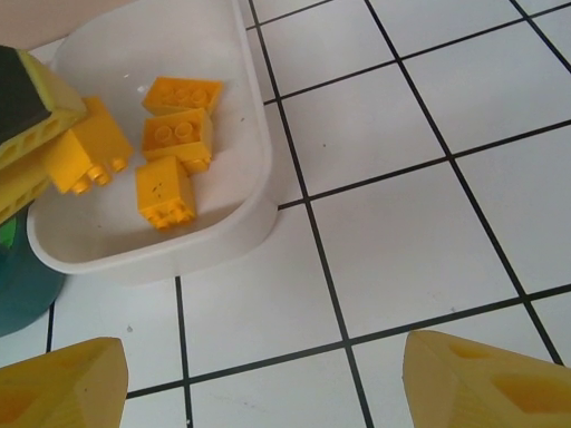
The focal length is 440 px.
1. If you kept only the pixel columns with index above width / 2, would the yellow brick at (165, 192) still be visible?
No.
2. Scanning the photo from its left edge to its right, does the centre come after or before the white tray at (184, 30)?
After.
3. From the camera's view, if a tape measure were pulled out from the gripper to reach the yellow brick at (165, 192), which way would it extend, left or right?
Left.
